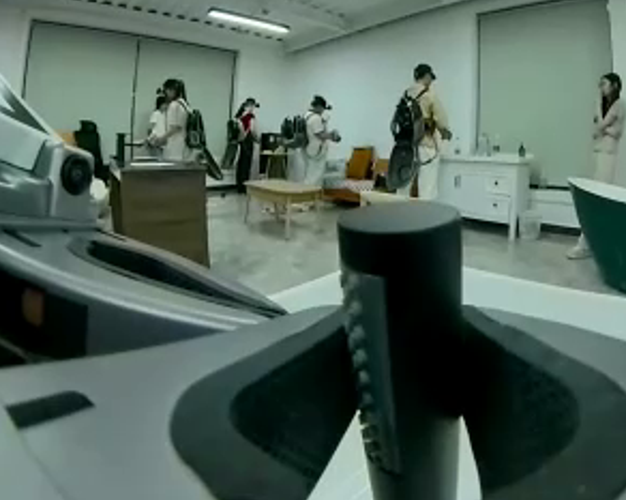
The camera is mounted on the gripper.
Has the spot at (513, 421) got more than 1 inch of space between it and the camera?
yes
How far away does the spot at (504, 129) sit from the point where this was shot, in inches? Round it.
120 inches
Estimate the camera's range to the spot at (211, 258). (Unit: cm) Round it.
271 centimeters
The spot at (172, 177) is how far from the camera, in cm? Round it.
183 centimeters
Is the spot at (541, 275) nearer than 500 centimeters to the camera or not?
yes
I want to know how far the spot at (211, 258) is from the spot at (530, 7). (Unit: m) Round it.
4.13 meters
